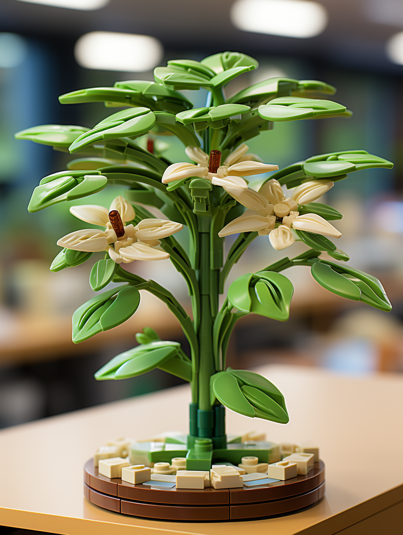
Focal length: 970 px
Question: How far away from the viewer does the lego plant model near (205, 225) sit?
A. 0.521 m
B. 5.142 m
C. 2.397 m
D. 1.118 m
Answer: A. 0.521 m

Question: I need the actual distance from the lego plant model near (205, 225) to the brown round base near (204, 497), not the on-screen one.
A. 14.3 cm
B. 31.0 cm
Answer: A. 14.3 cm

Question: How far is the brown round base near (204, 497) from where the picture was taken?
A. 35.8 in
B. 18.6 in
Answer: B. 18.6 in

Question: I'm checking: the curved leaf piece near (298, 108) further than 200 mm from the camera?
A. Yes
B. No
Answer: A. Yes

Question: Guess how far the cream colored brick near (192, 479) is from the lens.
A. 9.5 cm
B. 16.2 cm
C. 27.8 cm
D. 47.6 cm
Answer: D. 47.6 cm

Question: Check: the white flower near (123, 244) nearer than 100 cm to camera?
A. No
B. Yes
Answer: B. Yes

